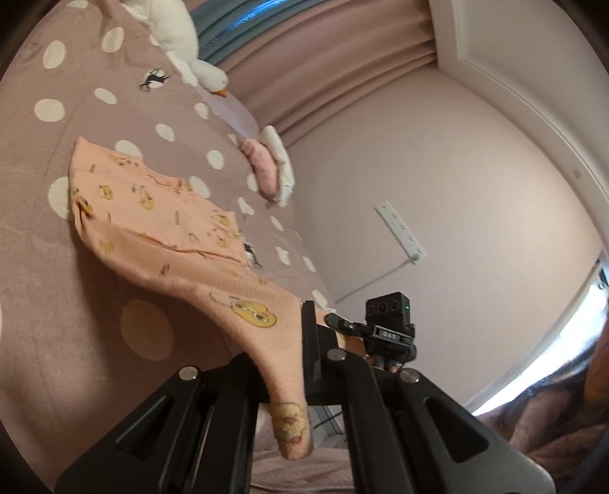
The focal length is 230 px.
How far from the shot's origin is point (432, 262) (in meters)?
1.165

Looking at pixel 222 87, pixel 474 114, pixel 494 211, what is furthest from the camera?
pixel 474 114

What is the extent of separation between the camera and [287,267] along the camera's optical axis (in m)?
0.709

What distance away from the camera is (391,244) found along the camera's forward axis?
1278mm

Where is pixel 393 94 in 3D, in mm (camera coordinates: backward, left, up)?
(-1517, -726, 1273)

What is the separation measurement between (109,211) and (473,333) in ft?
4.897

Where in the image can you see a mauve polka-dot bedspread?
[57, 289]

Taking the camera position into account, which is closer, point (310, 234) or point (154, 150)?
point (154, 150)

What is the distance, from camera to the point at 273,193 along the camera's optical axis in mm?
851

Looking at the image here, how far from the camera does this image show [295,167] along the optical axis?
1.679 metres

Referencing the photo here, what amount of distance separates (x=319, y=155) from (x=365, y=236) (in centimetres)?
72.5

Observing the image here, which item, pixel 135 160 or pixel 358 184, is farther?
pixel 358 184

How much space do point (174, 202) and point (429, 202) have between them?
1336mm

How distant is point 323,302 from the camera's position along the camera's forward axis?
791 mm

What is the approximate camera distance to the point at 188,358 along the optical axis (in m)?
0.224

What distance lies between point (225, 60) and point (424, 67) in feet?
5.751

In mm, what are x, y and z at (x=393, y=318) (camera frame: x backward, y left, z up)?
(-344, -141, -112)

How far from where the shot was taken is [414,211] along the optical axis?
4.171ft

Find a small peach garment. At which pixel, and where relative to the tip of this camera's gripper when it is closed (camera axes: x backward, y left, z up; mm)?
(160, 213), offset (-184, 227, 90)

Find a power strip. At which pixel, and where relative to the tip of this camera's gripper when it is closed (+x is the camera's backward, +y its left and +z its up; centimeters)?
(400,232), offset (-114.6, -55.1, 12.8)
